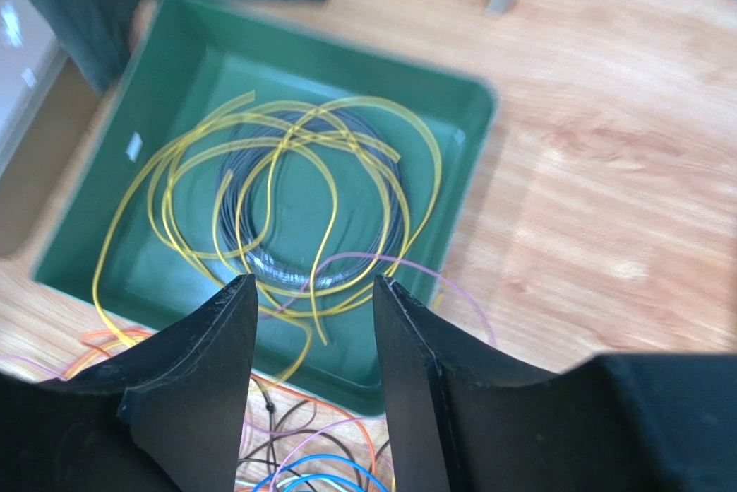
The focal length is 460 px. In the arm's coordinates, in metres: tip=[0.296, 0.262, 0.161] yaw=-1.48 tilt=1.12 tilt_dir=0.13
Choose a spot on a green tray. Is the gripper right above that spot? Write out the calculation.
Green tray: pixel (216, 54)
Where the gripper would land: (337, 316)
Error right in the image ≈ -0.079 m
Error up in the image ≈ 0.178 m
Image right, in the arm's axes = (cos(yaw), sin(yaw)) = (cos(-1.48), sin(-1.48)) = (0.091, -0.996)
Image up, in the arm's axes = (-sin(yaw), cos(yaw)) = (0.996, 0.091)
Move = error right · image right + error up · image up = -0.079 · (0.091, -0.996) + 0.178 · (0.996, 0.091) = (0.170, 0.095) m
New position = tip + move = (0.296, 0.262) + (0.170, 0.095) = (0.466, 0.357) m
Length of the move = √(0.170² + 0.095²) = 0.195 m
Lined up (within 0.02 m)? 0.195 ≥ 0.02, so no
